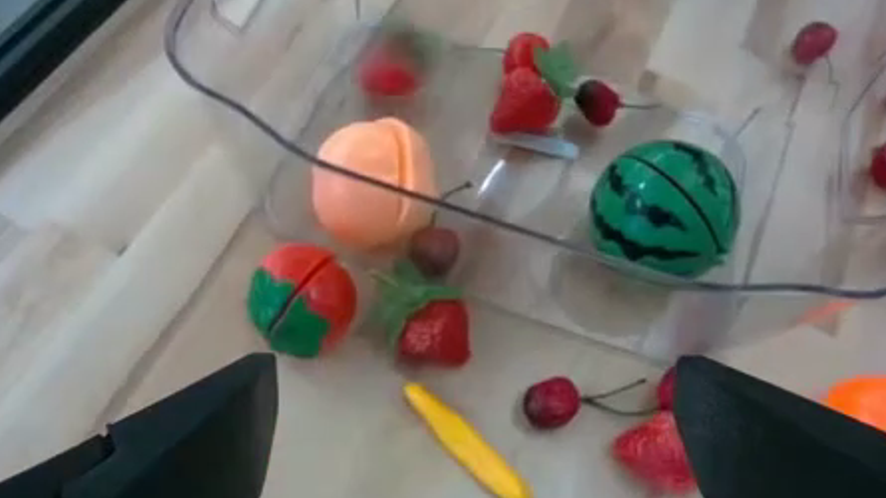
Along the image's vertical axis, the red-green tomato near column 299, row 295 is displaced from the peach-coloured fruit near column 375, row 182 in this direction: down.
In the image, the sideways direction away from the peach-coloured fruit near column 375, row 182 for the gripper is right.
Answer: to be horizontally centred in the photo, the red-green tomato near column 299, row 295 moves right.
